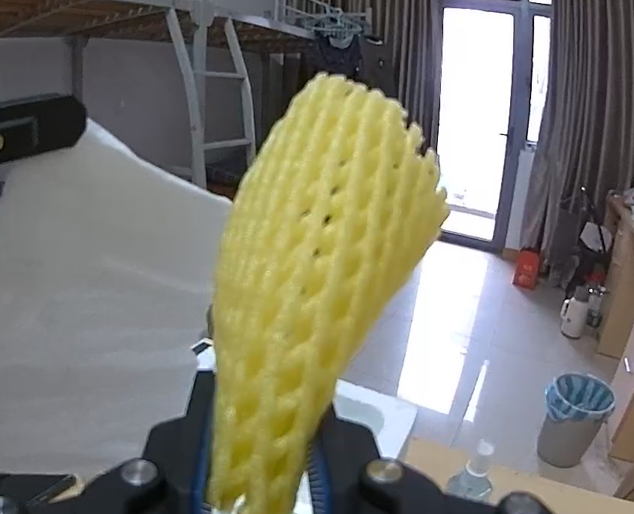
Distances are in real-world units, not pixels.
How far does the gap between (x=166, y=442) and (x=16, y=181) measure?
4.59 inches

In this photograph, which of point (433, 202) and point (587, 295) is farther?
point (587, 295)

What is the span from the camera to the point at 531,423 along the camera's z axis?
5.296 ft

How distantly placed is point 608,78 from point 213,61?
2.922 metres

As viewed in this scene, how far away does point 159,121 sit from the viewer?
2880 mm

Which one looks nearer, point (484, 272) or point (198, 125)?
point (198, 125)

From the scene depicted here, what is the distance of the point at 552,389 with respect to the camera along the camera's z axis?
1395 mm

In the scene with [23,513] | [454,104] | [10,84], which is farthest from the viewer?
[454,104]

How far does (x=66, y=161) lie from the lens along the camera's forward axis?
15.2 cm

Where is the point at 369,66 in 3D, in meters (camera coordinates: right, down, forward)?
(0.406, -1.380, 3.142)

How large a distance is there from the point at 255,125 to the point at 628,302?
121.15 inches

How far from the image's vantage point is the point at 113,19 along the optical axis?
1.743m

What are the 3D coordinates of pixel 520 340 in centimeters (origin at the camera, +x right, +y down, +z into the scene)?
(109.0, 43.1, 225.9)

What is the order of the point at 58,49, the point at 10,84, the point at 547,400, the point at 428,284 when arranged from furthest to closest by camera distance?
the point at 428,284 → the point at 58,49 → the point at 10,84 → the point at 547,400

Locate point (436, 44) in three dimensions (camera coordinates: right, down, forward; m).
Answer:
(0.973, -1.656, 3.273)

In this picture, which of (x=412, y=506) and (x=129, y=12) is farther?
(x=129, y=12)

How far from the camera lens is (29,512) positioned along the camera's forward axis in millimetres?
60

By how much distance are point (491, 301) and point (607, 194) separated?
1.275 m

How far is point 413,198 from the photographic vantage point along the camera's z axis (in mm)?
113

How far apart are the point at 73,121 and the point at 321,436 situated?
138mm

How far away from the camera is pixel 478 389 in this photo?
1828 millimetres

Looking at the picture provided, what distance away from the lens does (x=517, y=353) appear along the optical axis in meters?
2.127

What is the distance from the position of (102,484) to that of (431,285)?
9.543 feet
